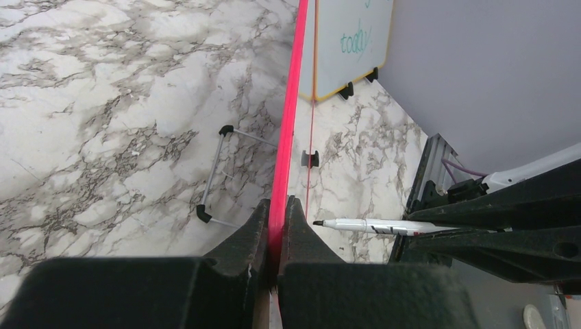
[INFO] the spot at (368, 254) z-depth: 50.6 centimetres
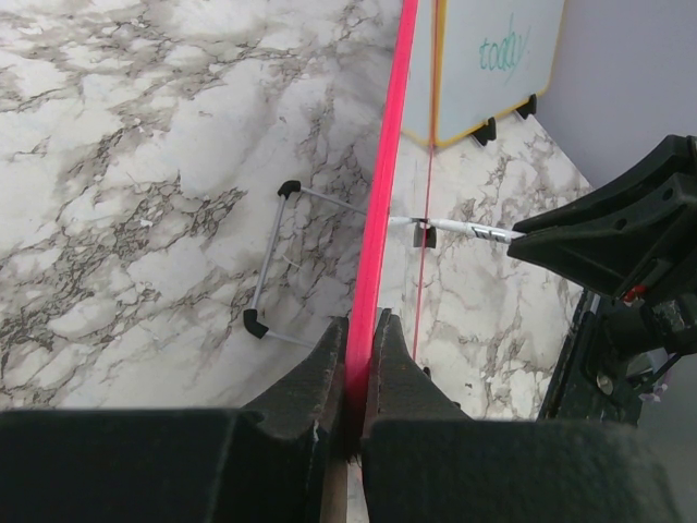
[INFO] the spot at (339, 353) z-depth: 11.1 centimetres
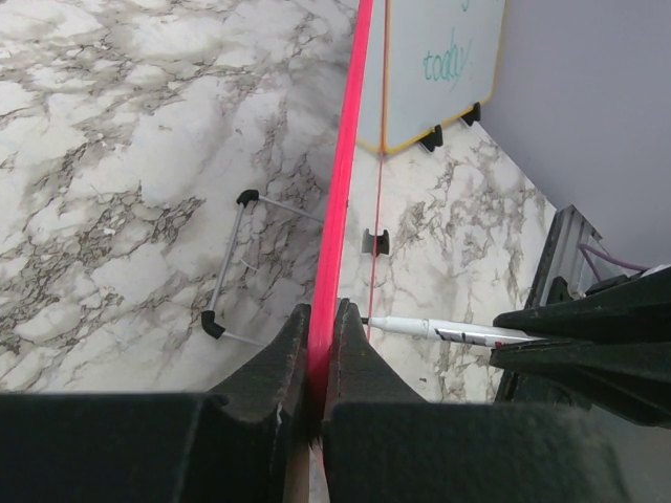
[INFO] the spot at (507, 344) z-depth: 21.5 centimetres
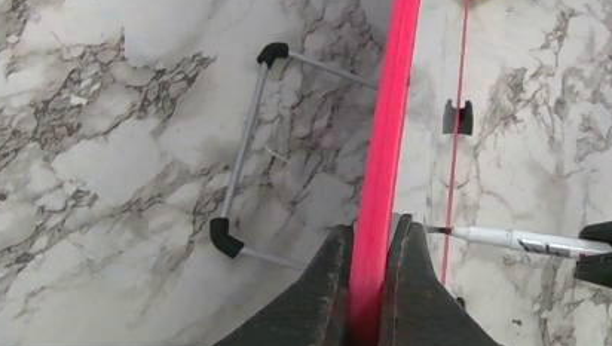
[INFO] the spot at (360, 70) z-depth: 48.3 centimetres
